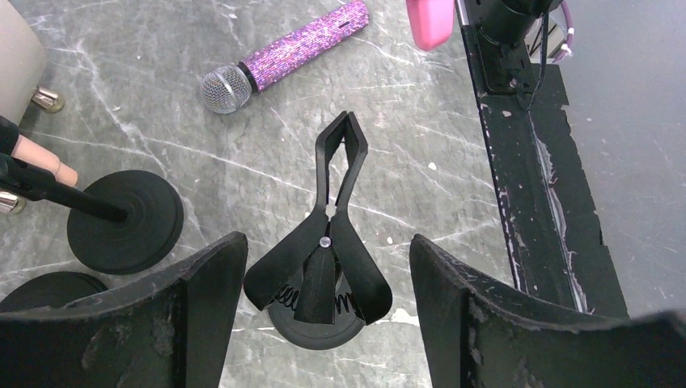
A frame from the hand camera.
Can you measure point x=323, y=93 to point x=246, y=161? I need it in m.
around 0.131 m
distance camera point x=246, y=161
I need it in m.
around 0.405 m
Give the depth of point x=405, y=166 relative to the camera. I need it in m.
around 0.417 m
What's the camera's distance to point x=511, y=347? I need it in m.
around 0.057 m
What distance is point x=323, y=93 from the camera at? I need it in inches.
around 17.4 in
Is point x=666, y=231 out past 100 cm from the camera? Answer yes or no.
no
